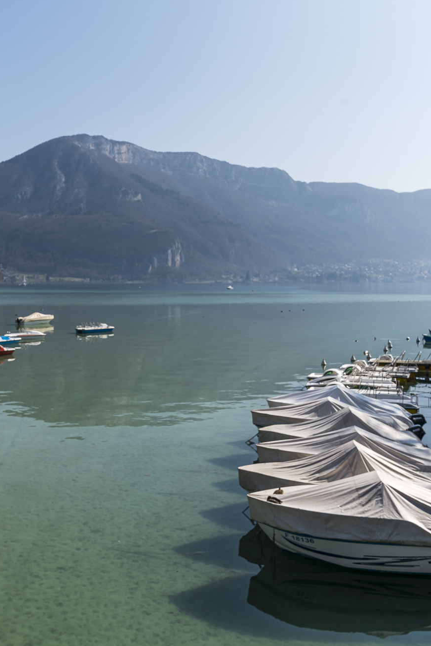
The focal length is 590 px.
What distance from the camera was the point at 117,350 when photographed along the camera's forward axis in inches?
2889

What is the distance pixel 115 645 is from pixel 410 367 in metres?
44.3

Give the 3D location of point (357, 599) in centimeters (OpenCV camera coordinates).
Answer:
(363, 703, 1579)

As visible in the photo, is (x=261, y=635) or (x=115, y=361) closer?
(x=261, y=635)

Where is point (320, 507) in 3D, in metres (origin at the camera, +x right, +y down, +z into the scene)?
(2.83, 4.96, 16.48)

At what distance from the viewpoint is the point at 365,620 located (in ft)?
48.6

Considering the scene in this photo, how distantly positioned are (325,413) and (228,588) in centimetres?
1188

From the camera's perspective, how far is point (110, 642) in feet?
45.2

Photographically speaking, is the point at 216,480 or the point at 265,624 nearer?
the point at 265,624

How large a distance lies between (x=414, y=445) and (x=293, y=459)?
4.66 m

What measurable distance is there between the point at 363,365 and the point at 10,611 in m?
38.5

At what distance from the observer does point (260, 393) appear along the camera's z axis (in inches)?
1754

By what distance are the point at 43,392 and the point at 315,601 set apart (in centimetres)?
3381

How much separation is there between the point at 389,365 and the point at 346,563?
38464 mm

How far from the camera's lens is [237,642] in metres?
13.8

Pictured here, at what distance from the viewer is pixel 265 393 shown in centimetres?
4478

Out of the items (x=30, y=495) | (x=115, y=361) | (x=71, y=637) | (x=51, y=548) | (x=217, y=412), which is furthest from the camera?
(x=115, y=361)

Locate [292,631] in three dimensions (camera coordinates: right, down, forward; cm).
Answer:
(177, 709, 1431)

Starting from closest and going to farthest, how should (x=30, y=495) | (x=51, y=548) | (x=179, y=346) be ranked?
(x=51, y=548), (x=30, y=495), (x=179, y=346)

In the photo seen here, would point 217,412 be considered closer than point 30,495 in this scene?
No

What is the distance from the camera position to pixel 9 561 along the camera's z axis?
1750cm

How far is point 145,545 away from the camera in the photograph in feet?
61.2

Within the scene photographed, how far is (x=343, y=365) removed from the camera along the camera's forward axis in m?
48.8
